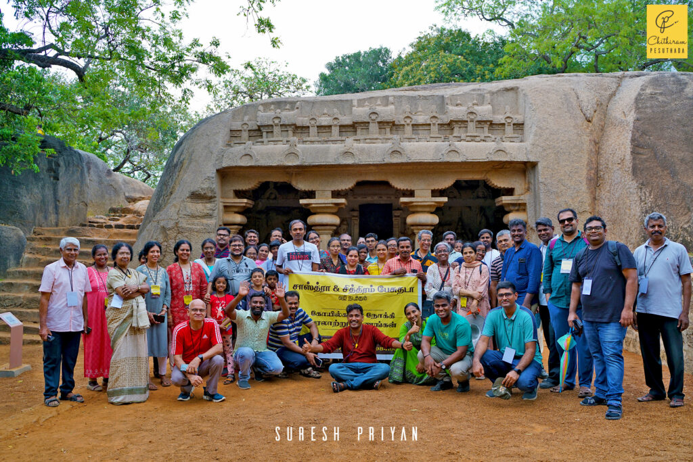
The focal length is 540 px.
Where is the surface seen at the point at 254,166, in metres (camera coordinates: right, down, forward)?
(-1.70, -1.21, 10.05)

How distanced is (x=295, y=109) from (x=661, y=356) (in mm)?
7334

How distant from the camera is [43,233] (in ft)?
37.6

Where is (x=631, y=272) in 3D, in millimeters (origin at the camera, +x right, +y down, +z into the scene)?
(2367, 348, 4492)

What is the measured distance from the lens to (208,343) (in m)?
5.19

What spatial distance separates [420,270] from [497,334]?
5.41 feet

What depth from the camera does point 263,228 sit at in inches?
522

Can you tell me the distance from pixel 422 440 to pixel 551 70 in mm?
19895

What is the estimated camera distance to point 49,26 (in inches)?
411

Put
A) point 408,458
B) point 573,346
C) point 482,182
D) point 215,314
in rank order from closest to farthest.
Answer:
point 408,458 < point 573,346 < point 215,314 < point 482,182

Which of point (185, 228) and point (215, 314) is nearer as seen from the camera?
point (215, 314)

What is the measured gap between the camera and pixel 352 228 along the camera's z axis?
13086 millimetres

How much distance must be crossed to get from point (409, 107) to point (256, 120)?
2965 millimetres

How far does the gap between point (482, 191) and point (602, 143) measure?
3.63 metres

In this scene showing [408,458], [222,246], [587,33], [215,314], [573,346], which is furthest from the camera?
[587,33]

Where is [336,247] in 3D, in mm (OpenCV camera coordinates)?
(-129, 223, 7121)

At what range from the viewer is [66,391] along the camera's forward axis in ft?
17.2

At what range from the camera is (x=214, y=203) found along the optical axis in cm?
1007

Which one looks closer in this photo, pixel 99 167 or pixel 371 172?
pixel 371 172

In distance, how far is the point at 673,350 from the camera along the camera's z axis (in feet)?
15.3

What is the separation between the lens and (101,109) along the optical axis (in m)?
12.2

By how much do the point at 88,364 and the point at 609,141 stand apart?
8.69m

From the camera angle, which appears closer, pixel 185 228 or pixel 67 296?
pixel 67 296
